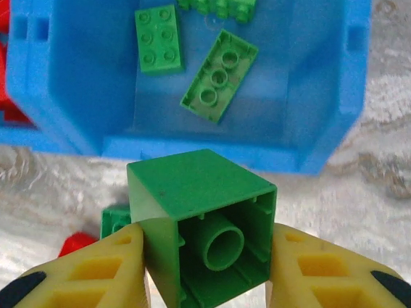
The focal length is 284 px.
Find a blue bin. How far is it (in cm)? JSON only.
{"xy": [320, 70], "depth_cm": 15.1}
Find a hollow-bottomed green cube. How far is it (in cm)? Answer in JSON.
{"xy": [197, 199], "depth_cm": 7.4}
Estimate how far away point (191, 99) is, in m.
0.22
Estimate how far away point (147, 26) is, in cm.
21.7
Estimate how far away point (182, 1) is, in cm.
21.9
